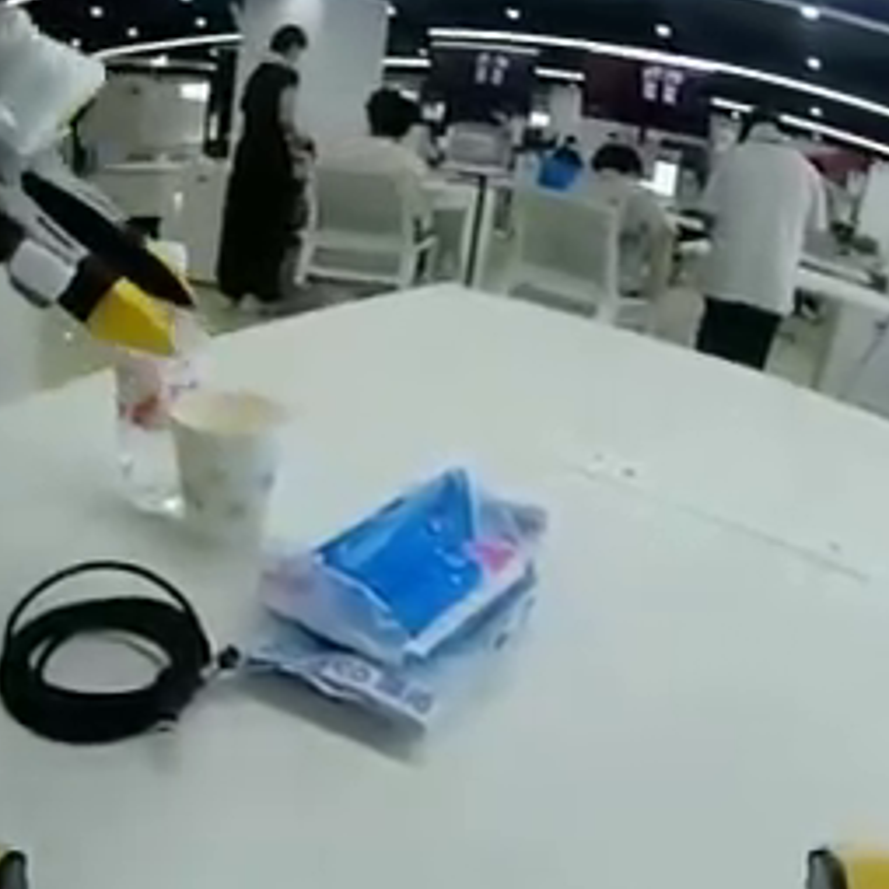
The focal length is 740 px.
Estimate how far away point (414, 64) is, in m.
5.144
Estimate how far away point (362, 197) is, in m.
2.831
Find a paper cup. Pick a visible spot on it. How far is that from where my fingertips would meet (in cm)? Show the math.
Where the fingertips would meet: pixel (474, 845), depth ~ 12.8 cm
Paper cup: pixel (225, 432), depth ~ 41.5 cm
Forward = object depth - fingertip depth = 41.5 - 12.8 = 28.7 cm
Right of the fingertips ~ -11.9 cm
Down from the fingertips ~ -12.0 cm
Straight-line distance = sqrt(forward**2 + right**2 + down**2) = sqrt(28.7**2 + (-11.9)**2 + (-12.0)**2) = 33.3 cm
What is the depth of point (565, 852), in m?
0.287
